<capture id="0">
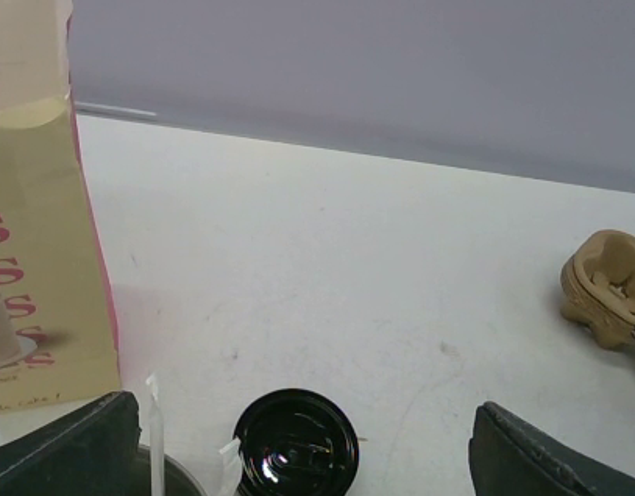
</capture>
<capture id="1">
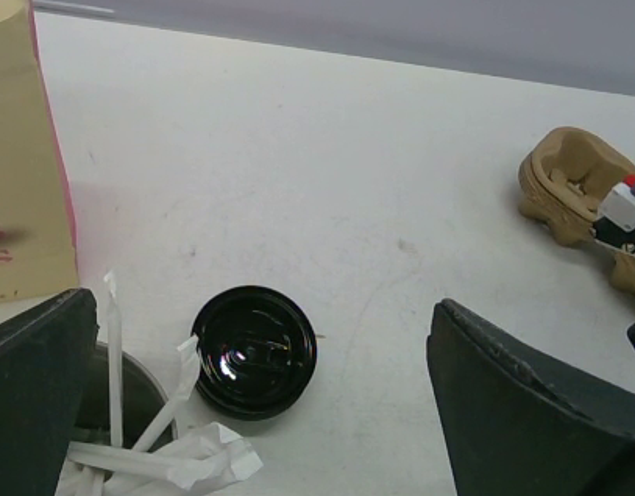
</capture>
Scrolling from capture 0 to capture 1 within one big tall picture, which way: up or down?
Down.
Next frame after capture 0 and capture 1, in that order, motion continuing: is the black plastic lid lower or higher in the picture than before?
Higher.
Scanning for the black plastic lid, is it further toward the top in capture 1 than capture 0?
Yes.
